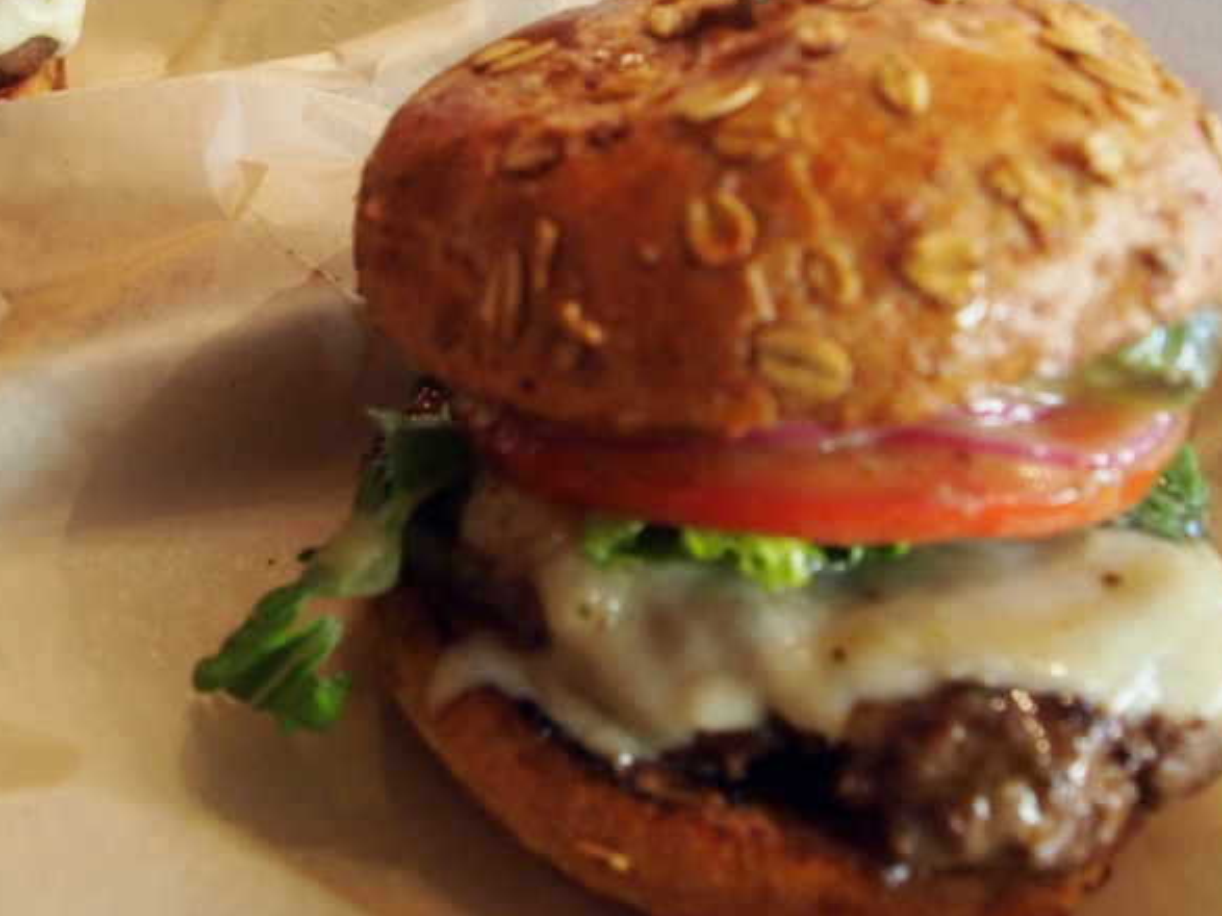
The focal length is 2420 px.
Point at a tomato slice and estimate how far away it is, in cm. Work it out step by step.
Location: (858, 475)
Opposite edges: (490, 463), (1177, 450)
Size in the image = √((1177 − 490)² + (463 − 450)²) = 687 px
Real size ≈ 8.1 cm
Depth = focal length × real size ÷ size in the image = 2420 × 8.1 ÷ 687 = 28.5 cm
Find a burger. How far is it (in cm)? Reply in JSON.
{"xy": [796, 450], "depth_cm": 28.3}
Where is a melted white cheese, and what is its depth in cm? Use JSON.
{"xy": [856, 635], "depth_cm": 28.8}
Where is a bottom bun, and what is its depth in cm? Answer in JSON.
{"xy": [706, 837], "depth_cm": 28.8}
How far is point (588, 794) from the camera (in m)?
0.294
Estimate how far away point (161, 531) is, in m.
0.372
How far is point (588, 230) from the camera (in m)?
0.285
